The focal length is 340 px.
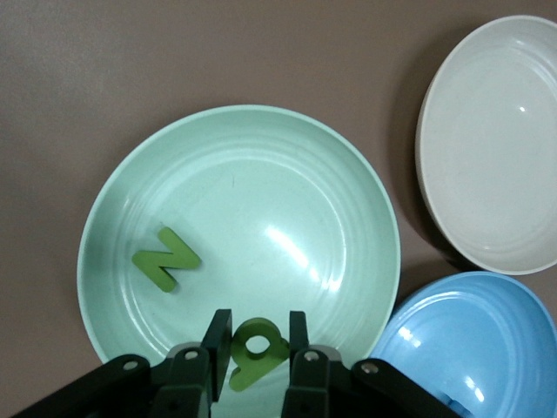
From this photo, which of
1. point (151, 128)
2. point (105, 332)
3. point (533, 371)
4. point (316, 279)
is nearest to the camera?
point (105, 332)

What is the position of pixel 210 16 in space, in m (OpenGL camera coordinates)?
(-0.045, 0.124, -0.212)

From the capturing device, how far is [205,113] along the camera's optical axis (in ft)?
0.61

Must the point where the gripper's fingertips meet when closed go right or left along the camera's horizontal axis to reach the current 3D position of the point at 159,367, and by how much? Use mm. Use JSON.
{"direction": "left", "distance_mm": 33}

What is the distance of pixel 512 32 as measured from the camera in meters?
0.26

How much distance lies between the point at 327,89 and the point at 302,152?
0.05 m

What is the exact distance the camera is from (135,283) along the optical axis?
0.663 feet

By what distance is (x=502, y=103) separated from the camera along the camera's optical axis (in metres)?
0.28

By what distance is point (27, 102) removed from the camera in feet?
0.62

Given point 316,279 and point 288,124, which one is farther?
point 316,279

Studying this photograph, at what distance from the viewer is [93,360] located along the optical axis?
207 mm

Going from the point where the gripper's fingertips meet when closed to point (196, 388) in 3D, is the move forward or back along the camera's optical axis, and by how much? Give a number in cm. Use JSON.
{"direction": "back", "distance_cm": 7.2}

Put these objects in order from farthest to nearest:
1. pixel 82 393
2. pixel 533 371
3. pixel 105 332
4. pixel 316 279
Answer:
pixel 533 371, pixel 316 279, pixel 105 332, pixel 82 393

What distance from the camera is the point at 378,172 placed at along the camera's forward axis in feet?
0.83

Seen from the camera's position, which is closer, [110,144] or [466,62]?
[110,144]

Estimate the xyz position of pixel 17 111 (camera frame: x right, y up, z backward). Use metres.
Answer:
(-0.148, 0.056, -0.187)

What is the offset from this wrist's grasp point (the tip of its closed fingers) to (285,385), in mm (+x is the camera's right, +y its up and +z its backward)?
(13, -55, -63)

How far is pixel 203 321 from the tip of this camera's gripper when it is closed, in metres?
0.07

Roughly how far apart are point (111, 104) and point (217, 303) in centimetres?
13.9

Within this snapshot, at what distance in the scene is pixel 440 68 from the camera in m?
0.23

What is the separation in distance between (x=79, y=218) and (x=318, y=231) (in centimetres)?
15.2

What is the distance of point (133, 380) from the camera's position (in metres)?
0.10

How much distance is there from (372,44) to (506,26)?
0.332 feet

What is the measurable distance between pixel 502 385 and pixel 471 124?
0.23m

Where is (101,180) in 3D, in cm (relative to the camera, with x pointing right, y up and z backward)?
(-10.8, 1.9, -20.2)

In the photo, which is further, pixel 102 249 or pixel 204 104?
pixel 204 104
